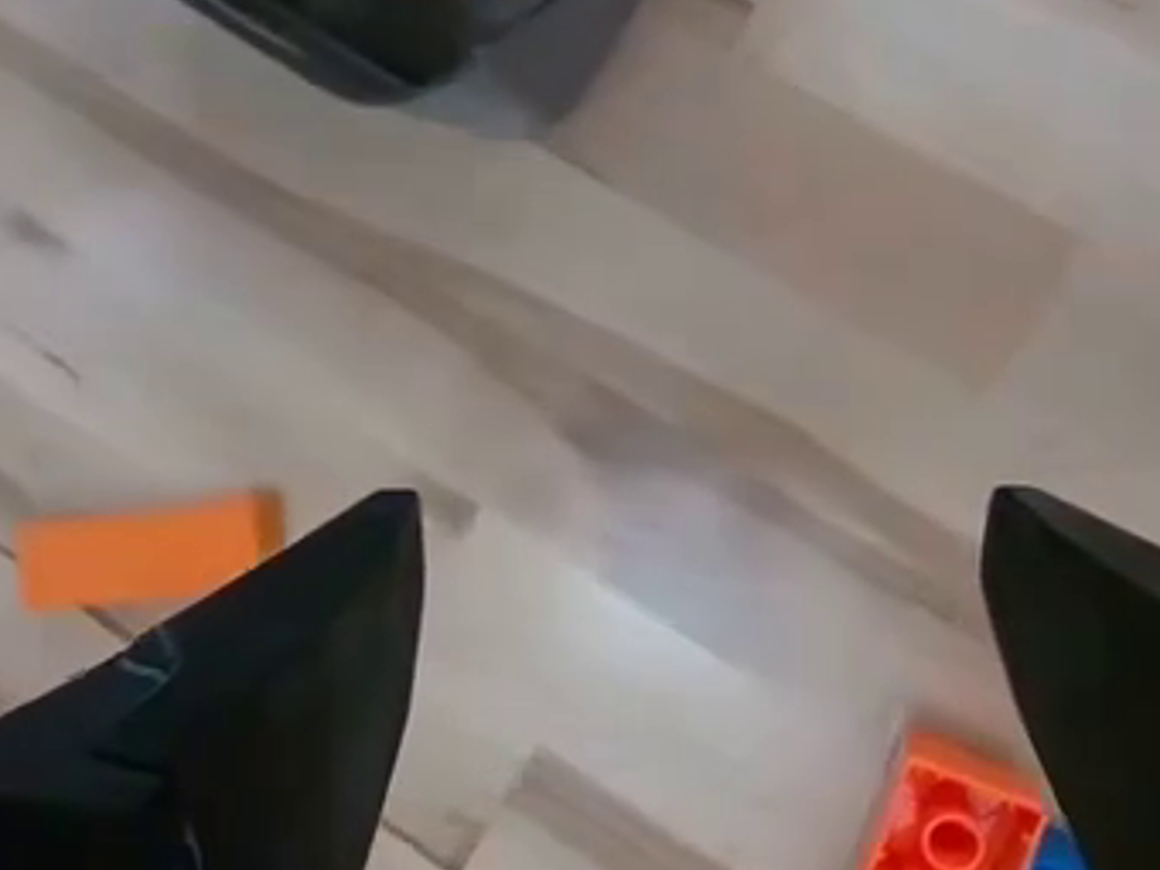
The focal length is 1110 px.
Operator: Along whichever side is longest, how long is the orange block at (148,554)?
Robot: 0.075 m
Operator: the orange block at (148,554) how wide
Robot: 0.023 m
